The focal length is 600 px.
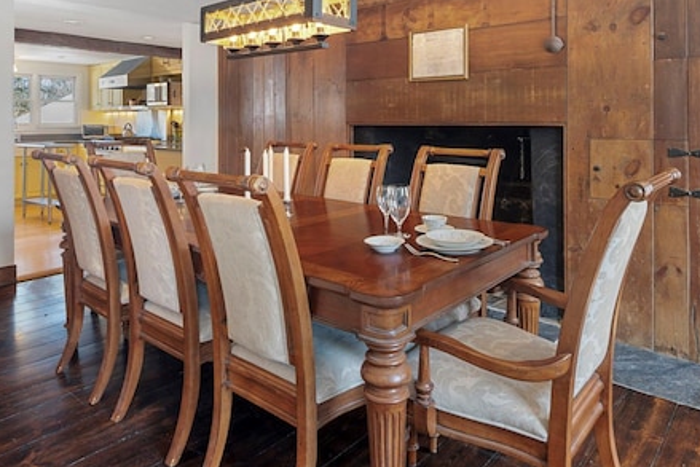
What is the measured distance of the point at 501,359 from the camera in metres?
1.53

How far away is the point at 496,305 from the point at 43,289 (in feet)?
10.3

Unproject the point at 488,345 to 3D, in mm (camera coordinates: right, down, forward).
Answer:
(400, 322, 1739)

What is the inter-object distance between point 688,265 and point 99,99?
9517mm

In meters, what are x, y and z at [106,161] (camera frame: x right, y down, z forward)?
(-0.86, -0.25, 2.10)

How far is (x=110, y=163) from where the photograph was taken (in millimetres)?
2082

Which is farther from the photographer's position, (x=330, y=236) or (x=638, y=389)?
(x=638, y=389)

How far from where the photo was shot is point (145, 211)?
2034 millimetres

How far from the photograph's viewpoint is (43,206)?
7283 mm

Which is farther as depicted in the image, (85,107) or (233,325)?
(85,107)

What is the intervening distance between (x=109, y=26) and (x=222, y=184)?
515 cm

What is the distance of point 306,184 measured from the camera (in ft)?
15.1

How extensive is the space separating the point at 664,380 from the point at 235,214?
2267 mm

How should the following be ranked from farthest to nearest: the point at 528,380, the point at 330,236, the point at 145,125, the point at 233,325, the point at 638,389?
the point at 145,125 > the point at 638,389 > the point at 330,236 > the point at 233,325 > the point at 528,380

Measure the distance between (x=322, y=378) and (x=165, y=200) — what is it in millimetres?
739

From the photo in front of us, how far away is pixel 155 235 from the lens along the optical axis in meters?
2.03

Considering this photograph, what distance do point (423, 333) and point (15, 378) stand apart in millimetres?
2093

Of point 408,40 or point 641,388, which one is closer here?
point 641,388

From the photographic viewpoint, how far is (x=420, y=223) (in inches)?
97.0

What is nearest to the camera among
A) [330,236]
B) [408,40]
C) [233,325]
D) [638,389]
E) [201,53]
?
[233,325]

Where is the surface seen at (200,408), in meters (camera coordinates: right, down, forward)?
(-0.62, 0.72, 2.45)

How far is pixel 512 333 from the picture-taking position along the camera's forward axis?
181cm

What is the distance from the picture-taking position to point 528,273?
2.19m
